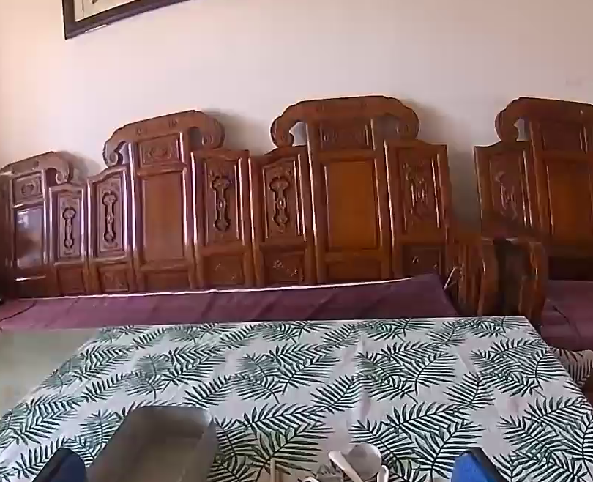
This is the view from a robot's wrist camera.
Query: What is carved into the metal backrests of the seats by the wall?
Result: The backrests are wooden, with decorative carvings.
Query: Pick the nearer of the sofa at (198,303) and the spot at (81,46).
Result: The sofa at (198,303) sits closer.
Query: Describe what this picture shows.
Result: A table covered with a leaf-patterned cloth holds a grey container and a few small items, with carved wooden seating with purple cushions against a pale wall behind it.
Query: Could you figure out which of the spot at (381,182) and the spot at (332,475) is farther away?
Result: The spot at (381,182) lies farther out.
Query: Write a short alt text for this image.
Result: Carved wooden seats behind a table with a leaf-print tablecloth.
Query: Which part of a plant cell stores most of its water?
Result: The central vacuole
